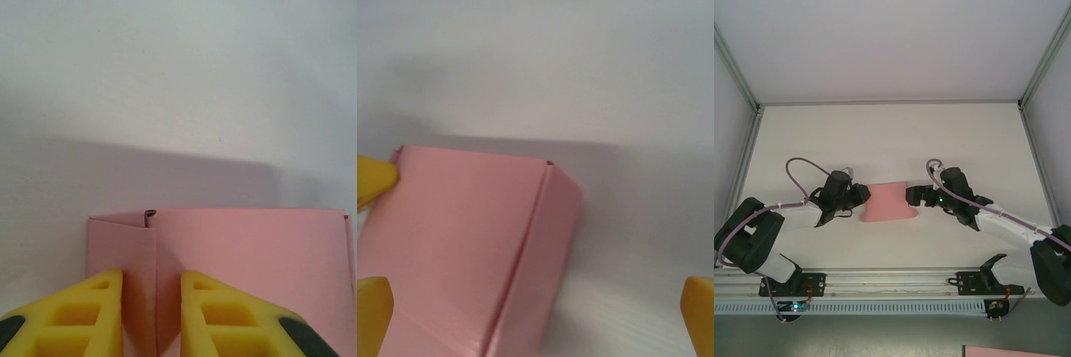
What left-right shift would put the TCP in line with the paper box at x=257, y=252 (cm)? right 4.2 centimeters
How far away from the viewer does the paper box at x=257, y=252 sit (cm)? 12.1 centimeters
